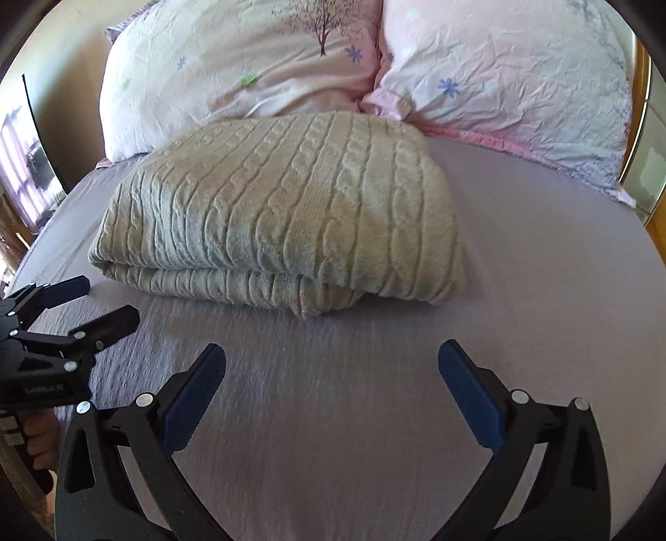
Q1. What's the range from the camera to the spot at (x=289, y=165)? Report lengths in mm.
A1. 129 millimetres

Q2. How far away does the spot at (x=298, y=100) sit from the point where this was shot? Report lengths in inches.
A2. 9.9 inches

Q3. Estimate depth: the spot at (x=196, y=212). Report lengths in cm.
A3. 10.9 centimetres

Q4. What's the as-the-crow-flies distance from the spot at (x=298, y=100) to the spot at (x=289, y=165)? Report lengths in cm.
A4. 19.0 centimetres

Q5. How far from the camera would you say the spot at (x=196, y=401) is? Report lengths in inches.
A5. 3.0 inches

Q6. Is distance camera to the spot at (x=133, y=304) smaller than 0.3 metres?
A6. Yes

